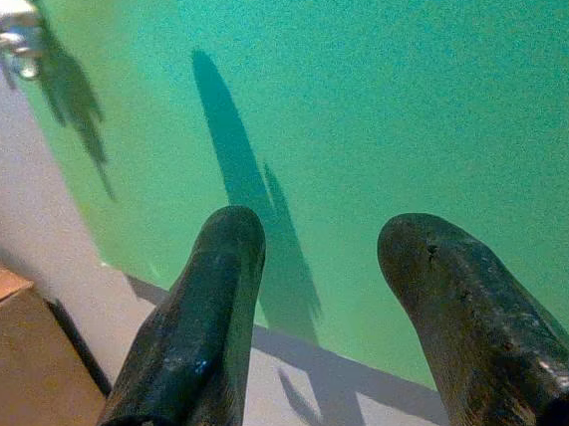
1. Let me know the depth of pixel 438,231.
About 82 millimetres
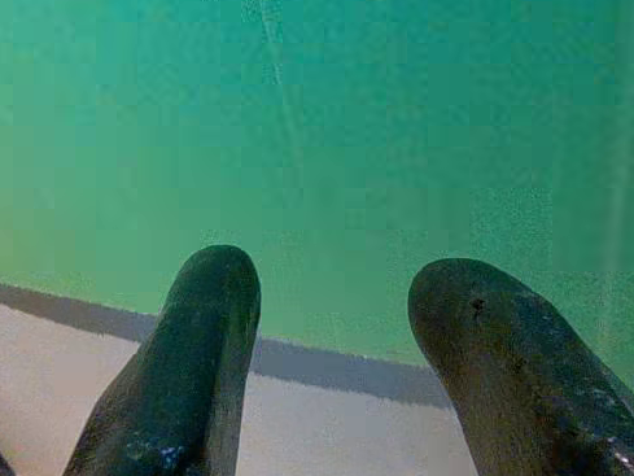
2. Let me know the depth of pixel 350,178.
About 231 millimetres
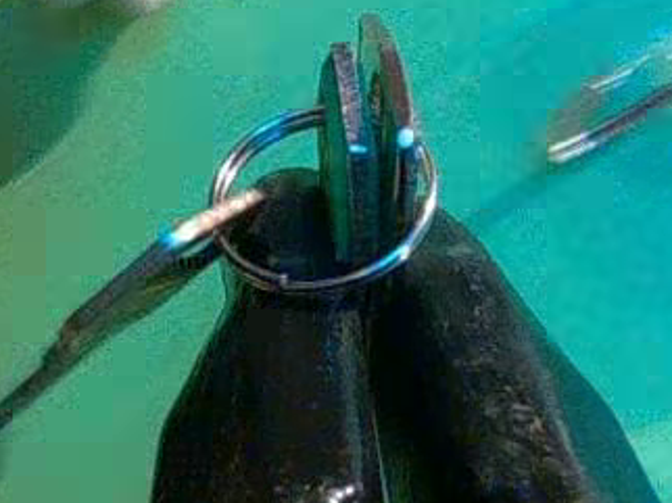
3. Let me know the depth of pixel 476,351.
About 68 millimetres
